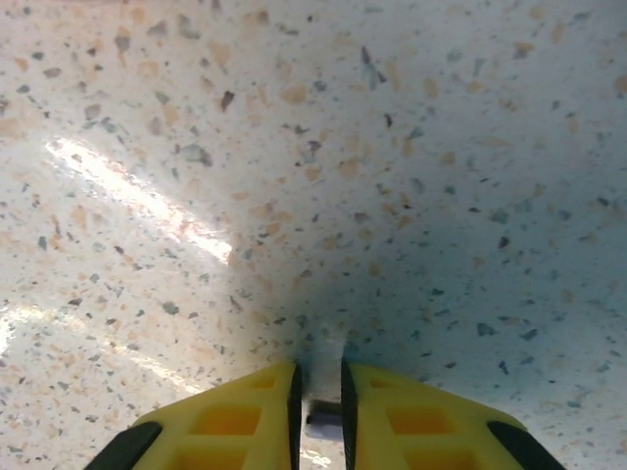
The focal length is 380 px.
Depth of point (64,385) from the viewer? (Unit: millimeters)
100 mm
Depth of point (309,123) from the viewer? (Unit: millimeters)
70 mm
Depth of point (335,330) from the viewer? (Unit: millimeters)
87 mm
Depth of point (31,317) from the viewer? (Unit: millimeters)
92 mm
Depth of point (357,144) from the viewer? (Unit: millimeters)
71 mm
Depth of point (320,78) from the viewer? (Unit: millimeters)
67 mm
